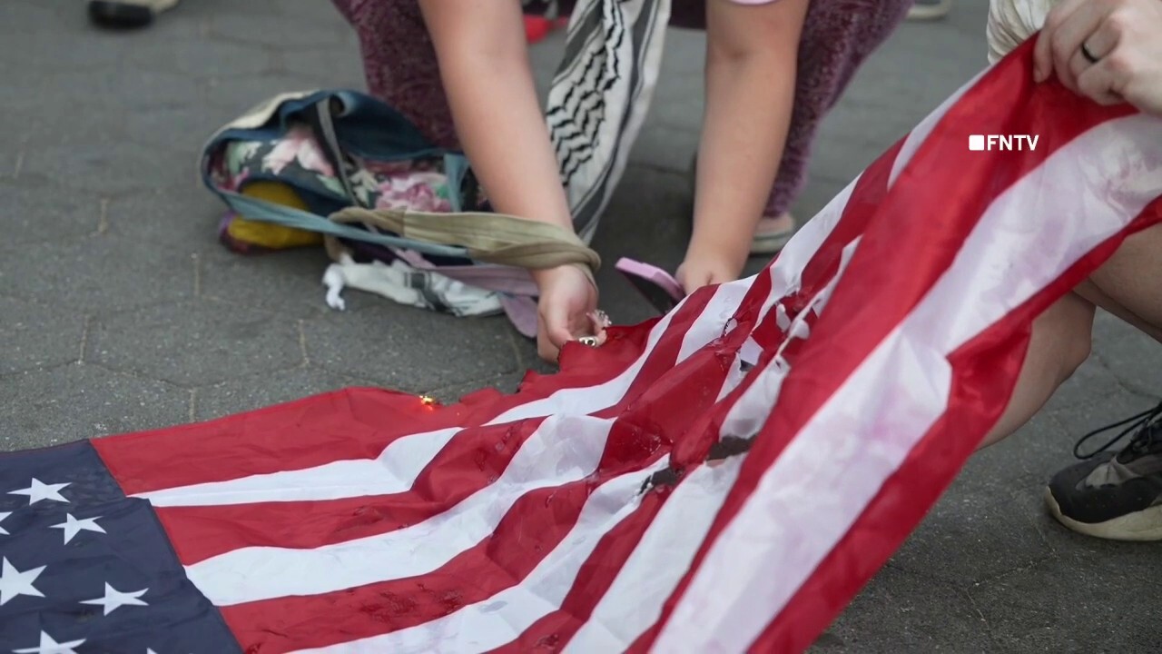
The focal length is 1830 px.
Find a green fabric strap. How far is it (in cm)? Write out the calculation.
Position in the image: (484, 235)
Opposite edges: (332, 214), (600, 256)
Size in pixels = √((600 - 332)² + (256 - 214)²) = 271 px
Actual size ≈ 28.0 cm
Distance = focal length · actual size / size in pixels = 1830 · 28.0 / 271 = 189.1 cm
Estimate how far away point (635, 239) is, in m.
2.224
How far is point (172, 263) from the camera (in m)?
2.062
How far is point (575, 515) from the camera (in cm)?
152.1
